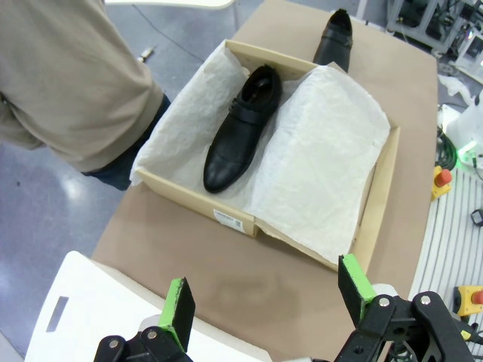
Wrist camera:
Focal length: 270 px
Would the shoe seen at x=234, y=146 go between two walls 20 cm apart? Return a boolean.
true

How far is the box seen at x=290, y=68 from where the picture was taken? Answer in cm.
52.1

